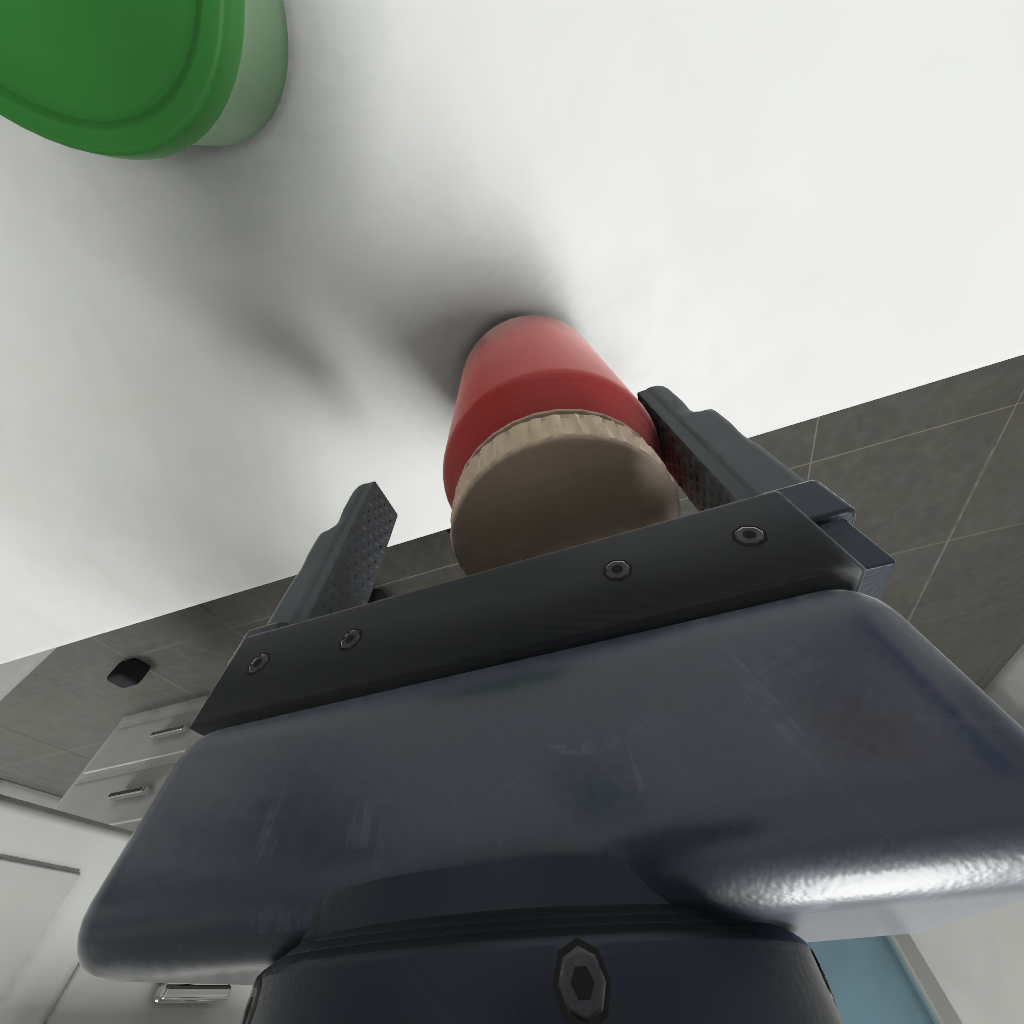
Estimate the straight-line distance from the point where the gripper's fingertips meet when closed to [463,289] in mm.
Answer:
91

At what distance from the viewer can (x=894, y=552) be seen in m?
1.54

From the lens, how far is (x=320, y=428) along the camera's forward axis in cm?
21.8

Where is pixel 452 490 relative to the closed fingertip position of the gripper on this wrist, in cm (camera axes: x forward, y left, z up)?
(-3.1, 1.7, -1.5)

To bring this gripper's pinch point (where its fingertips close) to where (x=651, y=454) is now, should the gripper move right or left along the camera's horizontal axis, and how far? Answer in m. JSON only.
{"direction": "right", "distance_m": 0.037}

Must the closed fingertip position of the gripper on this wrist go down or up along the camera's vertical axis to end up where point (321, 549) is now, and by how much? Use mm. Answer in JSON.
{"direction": "down", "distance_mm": 35}

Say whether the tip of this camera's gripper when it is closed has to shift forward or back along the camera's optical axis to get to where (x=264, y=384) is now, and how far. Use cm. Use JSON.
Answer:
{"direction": "forward", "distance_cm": 4.7}

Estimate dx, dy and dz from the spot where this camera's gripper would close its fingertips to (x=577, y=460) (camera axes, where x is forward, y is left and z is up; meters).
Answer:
(-0.065, -0.018, -0.010)

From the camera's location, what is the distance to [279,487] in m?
0.24

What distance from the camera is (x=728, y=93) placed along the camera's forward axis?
0.14m

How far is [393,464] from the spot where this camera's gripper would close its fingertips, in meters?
0.11

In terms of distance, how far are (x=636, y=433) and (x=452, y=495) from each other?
6.1 centimetres

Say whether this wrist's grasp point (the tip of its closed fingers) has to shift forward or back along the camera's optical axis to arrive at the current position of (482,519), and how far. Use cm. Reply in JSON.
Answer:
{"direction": "back", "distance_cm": 5.5}

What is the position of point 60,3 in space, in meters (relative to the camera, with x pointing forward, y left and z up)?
(0.090, 0.110, 0.124)

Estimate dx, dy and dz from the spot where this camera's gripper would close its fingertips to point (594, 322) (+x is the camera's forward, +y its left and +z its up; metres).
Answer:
(0.036, -0.045, 0.075)

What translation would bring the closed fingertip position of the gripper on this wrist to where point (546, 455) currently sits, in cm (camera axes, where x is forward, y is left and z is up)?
(-6.6, -1.1, -0.9)

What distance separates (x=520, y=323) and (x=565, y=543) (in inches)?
4.47

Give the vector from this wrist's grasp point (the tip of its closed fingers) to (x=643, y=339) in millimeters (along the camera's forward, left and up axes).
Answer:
(41, -72, 69)

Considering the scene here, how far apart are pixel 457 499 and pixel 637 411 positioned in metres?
0.06

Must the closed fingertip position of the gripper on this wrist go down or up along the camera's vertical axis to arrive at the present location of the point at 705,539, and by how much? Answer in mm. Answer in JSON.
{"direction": "down", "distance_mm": 26}
